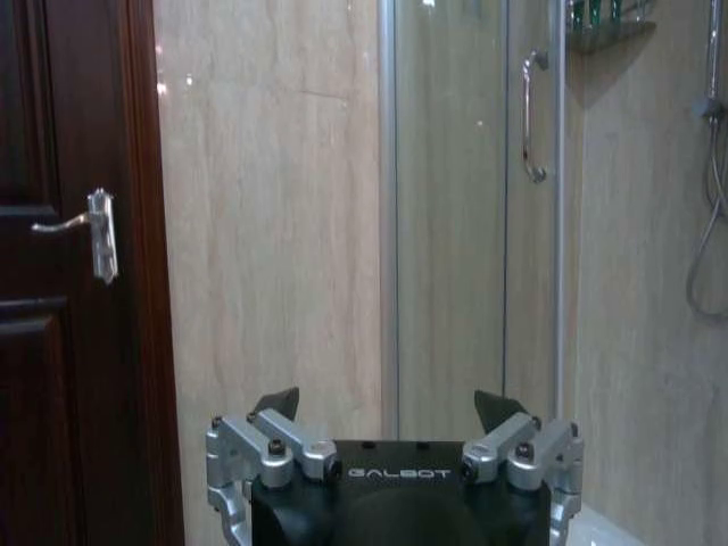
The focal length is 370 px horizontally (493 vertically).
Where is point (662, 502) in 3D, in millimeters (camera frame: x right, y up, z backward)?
(870, -508, -1096)

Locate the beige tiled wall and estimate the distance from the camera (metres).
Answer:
(273, 217), 0.798 metres

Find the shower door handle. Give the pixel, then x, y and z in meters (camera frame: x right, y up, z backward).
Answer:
[529, 114], at (0.242, 0.185, -0.560)

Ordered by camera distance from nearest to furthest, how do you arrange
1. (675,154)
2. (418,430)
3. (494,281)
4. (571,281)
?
(494,281)
(418,430)
(675,154)
(571,281)

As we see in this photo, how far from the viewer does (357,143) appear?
0.877 metres

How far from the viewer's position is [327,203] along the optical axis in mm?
851

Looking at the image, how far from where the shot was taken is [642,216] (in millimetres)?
1118

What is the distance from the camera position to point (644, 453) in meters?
1.131

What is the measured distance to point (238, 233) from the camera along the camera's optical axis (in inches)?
30.22

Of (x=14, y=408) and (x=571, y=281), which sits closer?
(x=14, y=408)

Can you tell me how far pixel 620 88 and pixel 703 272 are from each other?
0.481 metres

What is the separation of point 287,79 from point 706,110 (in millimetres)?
1034

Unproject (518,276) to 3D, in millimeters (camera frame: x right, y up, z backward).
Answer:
(239, -1, -598)

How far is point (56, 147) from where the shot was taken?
2.305 feet

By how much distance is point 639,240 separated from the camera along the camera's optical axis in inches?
44.22

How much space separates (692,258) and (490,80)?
0.811 m

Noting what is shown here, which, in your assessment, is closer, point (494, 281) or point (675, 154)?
point (494, 281)

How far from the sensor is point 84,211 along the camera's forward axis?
0.725 metres

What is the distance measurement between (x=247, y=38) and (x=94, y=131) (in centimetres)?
33.2
